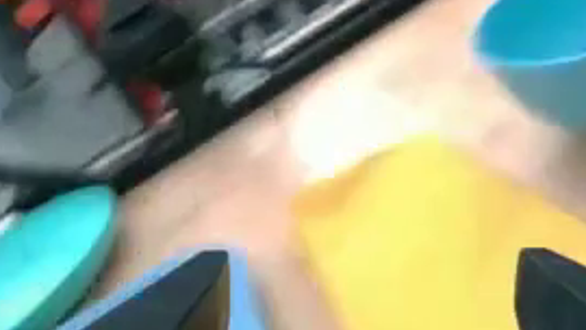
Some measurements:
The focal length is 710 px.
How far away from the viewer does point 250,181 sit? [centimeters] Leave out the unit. 59.7
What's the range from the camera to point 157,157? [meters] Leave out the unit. 0.739
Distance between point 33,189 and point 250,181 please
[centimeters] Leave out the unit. 29.5
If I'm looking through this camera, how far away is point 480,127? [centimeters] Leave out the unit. 46.3
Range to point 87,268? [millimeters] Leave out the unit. 568
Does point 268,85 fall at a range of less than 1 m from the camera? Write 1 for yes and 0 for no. 1
